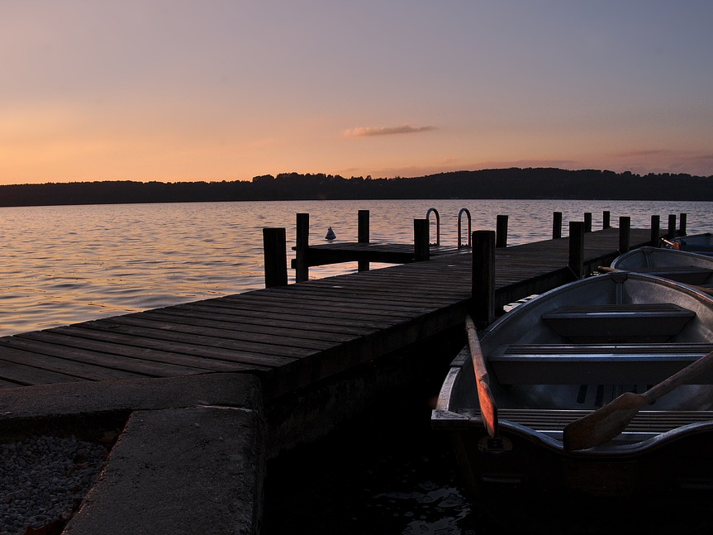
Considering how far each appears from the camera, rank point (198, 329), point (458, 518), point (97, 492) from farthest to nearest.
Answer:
point (198, 329), point (458, 518), point (97, 492)

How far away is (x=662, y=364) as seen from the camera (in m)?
5.10

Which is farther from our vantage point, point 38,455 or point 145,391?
point 145,391

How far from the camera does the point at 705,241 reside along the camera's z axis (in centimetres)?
1923

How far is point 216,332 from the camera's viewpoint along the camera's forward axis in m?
5.84

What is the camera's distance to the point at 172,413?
3518 mm

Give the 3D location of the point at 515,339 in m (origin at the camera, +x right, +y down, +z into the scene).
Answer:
(1.51, 0.69, 6.43)

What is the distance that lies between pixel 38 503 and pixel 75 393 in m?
1.08

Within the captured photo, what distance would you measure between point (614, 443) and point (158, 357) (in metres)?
3.12

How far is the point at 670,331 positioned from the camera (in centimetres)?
676

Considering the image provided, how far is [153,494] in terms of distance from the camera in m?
2.66

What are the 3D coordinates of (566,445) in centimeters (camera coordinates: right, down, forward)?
(105, 89, 335)

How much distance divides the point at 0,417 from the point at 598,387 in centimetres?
440

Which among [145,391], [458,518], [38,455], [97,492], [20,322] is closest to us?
[97,492]

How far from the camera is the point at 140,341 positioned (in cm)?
556

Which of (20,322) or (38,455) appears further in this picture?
(20,322)

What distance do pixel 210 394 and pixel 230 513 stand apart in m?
1.39

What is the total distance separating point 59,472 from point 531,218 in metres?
70.1

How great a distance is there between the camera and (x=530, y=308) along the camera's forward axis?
6.81 meters

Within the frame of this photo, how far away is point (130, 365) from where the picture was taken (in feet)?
15.3

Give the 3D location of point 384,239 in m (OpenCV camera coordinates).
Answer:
(1.56, -1.54, 37.64)

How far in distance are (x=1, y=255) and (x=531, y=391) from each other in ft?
108
